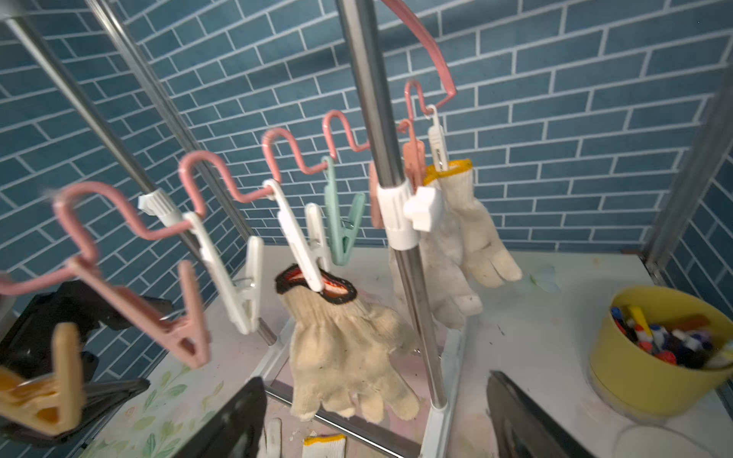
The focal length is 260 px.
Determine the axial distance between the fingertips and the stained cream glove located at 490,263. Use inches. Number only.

6.9

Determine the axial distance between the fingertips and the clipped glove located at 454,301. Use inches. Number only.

6.5

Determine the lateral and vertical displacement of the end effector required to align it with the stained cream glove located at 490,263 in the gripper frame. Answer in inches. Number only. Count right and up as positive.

5.0, -2.4

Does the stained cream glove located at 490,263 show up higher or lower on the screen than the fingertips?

higher

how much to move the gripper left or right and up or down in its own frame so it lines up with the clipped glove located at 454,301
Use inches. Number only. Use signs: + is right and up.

3.6, -4.0

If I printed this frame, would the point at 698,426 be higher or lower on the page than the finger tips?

lower

